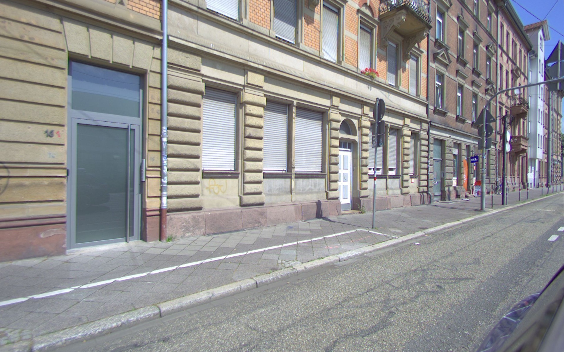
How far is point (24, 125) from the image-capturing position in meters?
4.65

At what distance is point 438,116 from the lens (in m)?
15.4

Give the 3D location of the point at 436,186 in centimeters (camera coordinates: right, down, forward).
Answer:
(861, 75, 1591)

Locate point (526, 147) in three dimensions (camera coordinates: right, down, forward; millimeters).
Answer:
(23537, -2248, 27668)

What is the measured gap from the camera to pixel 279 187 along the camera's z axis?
328 inches

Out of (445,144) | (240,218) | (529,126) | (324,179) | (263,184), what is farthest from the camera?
(529,126)

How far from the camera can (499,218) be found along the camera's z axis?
10372mm

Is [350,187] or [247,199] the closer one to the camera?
[247,199]

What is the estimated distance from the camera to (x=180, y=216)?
6278 mm

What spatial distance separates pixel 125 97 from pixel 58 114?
1246mm

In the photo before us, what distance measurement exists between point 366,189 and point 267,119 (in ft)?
16.4

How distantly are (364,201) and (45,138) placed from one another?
9433mm

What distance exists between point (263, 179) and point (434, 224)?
516 centimetres

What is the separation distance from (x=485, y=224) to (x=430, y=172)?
19.3ft

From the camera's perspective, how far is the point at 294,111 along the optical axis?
8.62 m

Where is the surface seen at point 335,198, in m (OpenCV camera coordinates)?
(1.94, 0.84, 9.84)

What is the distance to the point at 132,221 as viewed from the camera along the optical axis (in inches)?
235

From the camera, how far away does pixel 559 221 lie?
9.62m

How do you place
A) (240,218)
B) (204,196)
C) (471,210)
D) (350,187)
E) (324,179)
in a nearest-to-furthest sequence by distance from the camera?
(204,196) → (240,218) → (324,179) → (350,187) → (471,210)

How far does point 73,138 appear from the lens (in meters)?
5.29

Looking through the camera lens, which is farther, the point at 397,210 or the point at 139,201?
the point at 397,210

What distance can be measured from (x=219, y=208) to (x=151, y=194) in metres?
1.62
